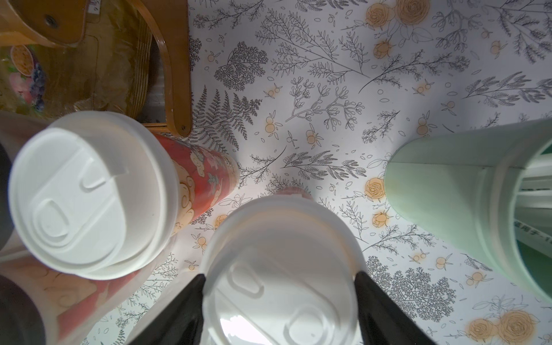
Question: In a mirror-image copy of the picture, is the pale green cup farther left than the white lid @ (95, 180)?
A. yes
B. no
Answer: A

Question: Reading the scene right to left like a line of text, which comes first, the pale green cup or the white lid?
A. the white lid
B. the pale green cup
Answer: B

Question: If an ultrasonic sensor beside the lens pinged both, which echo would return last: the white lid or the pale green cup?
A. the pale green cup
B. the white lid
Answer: A

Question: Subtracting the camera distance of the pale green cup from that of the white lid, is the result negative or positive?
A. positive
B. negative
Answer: B

